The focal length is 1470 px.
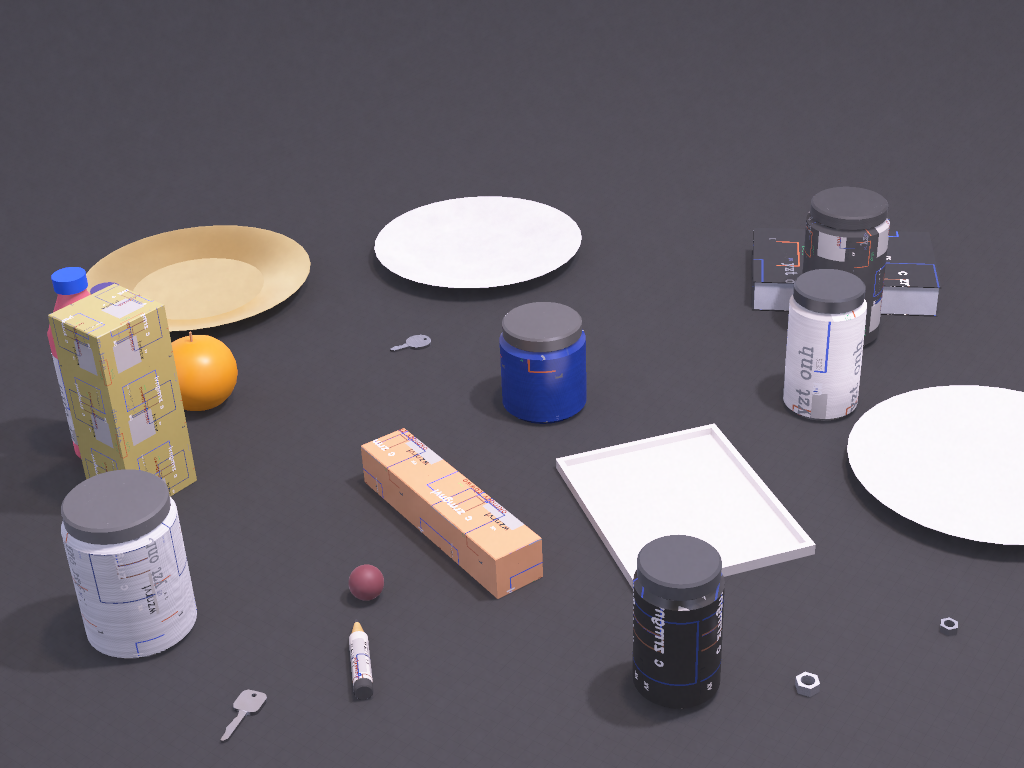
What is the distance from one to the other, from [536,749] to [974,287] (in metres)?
0.833

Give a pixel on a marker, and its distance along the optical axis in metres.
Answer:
(360,663), 1.119 metres

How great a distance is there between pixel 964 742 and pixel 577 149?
1.133m

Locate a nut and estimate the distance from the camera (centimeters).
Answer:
(807, 680), 110.0 centimeters

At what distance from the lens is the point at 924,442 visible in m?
1.360

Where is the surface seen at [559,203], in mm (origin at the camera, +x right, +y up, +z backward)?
(60, 227, -1849)

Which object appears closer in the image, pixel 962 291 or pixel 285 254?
pixel 962 291

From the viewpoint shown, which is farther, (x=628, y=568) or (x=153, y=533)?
(x=628, y=568)

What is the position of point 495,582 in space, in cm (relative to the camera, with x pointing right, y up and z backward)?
(-1.3, -16.1, -119.1)

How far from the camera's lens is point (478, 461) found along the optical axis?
1369 mm

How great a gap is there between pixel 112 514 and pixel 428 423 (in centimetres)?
39.6

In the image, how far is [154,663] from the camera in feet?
3.774

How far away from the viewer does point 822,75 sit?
86.56 inches

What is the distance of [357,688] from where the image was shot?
3.605 feet

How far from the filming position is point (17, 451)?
55.71 inches

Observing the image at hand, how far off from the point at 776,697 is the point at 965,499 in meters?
0.306

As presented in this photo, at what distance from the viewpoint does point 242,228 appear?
177.6 cm

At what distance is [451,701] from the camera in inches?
43.36

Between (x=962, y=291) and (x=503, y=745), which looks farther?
(x=962, y=291)
